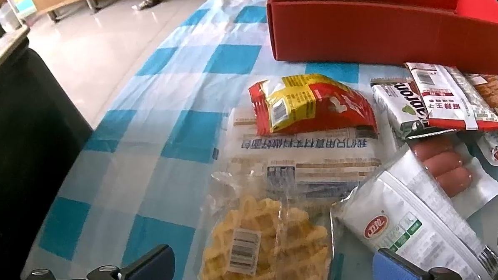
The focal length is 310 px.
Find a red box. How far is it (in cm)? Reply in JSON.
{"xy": [331, 9], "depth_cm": 24.4}
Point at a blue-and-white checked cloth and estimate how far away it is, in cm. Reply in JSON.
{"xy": [131, 193], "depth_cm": 23.4}
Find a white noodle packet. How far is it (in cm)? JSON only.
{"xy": [391, 210], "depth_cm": 18.4}
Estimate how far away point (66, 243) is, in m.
0.22
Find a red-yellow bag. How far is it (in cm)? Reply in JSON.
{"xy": [301, 103], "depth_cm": 20.9}
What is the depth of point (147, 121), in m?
0.28
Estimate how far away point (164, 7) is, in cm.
98.8
